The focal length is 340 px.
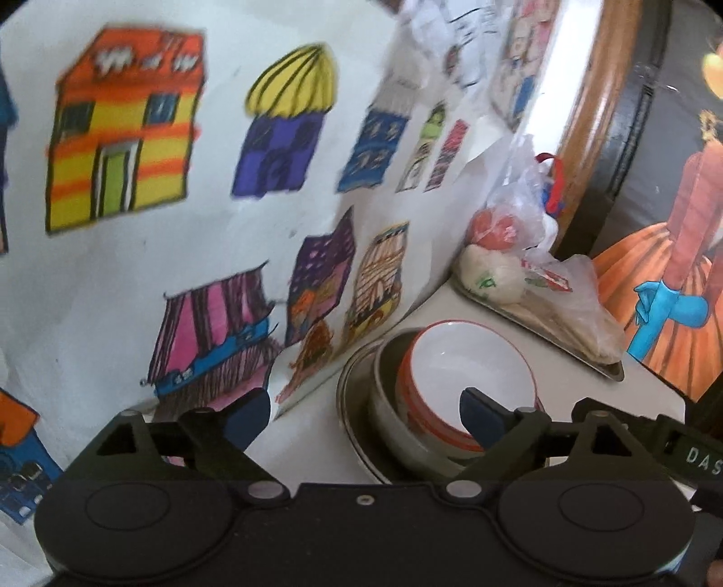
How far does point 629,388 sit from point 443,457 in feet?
1.416

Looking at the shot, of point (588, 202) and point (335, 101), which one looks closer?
point (335, 101)

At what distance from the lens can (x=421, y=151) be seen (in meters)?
0.196

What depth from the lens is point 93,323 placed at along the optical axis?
72mm

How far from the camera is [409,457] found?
170mm

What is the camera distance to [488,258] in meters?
0.420

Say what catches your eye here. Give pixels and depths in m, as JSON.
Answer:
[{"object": "paper drawings", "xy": [316, 293], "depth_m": 0.171}, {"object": "steel plate", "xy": [350, 407], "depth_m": 0.201}, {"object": "steel bowl", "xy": [389, 407], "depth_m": 0.175}]

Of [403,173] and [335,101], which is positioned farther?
[403,173]

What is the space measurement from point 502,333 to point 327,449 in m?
0.283

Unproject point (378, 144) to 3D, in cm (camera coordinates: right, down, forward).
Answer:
(0.7, -8.1, 15.0)

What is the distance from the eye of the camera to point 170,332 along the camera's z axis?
0.331 ft

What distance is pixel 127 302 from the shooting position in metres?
0.080

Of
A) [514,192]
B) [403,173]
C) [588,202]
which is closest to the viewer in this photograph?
[403,173]

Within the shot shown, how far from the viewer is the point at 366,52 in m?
0.101

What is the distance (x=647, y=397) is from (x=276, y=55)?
609mm

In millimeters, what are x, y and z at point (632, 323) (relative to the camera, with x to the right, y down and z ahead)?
(709, 32, 689)

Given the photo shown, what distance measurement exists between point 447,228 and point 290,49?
30.5 cm

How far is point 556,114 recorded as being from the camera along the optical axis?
45.4 cm
